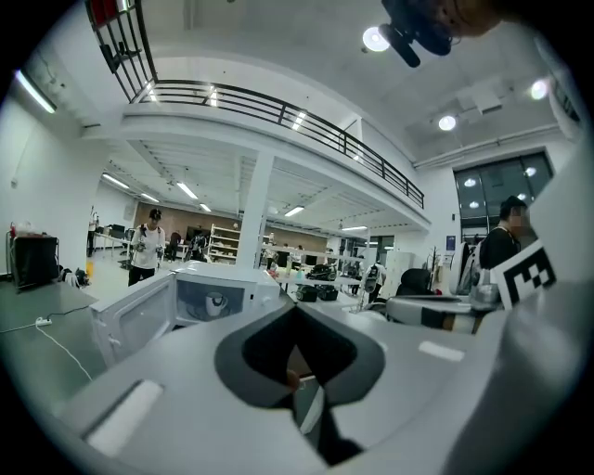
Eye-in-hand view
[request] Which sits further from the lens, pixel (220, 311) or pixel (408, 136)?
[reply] pixel (408, 136)
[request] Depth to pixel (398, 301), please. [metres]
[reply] 0.14
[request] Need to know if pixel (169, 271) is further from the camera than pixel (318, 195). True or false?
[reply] false
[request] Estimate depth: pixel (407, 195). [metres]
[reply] 3.33
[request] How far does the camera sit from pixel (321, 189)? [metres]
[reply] 2.96
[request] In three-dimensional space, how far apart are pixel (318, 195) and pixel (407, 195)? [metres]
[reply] 2.71
